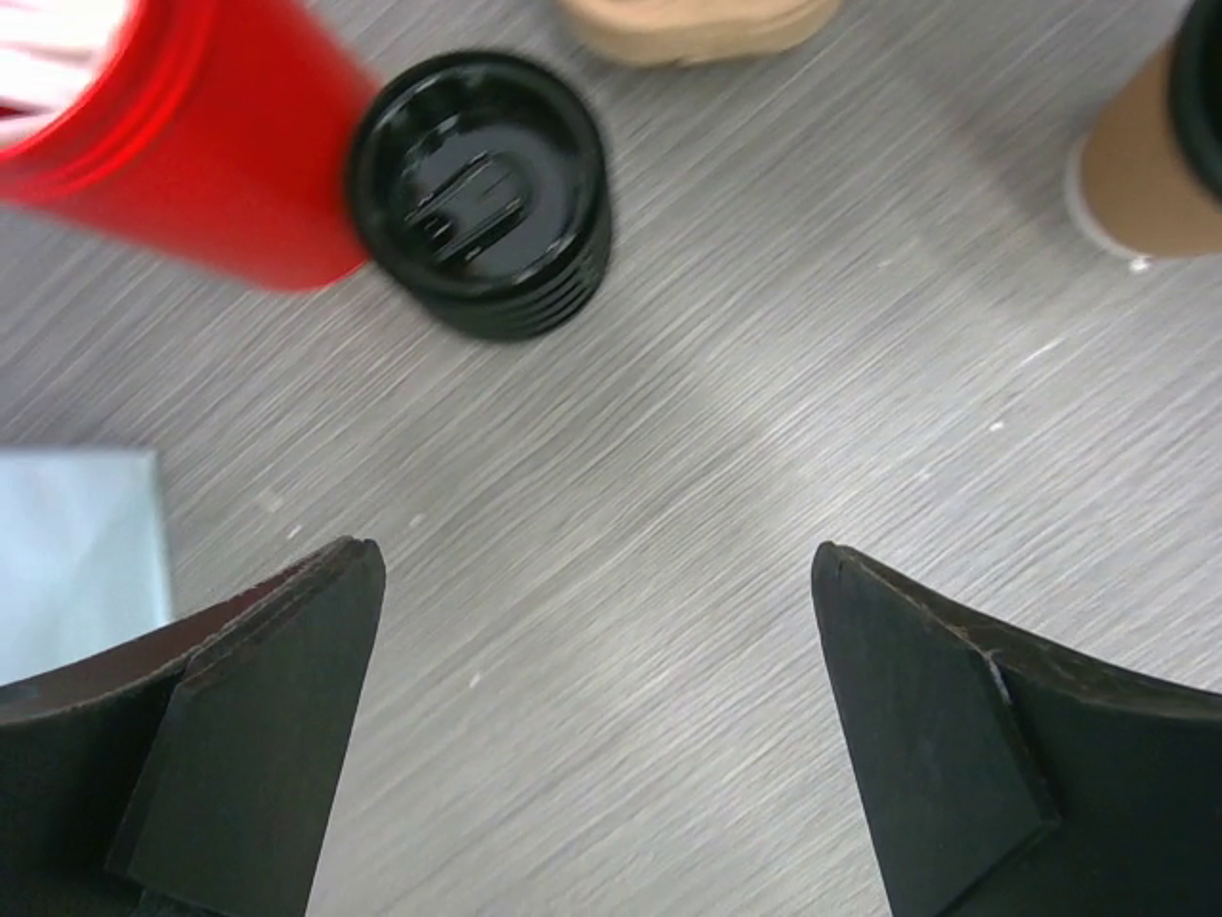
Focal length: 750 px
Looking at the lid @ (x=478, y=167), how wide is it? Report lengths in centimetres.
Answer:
Roughly 8.6 cm
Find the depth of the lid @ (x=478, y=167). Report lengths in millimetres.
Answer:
Roughly 261 mm
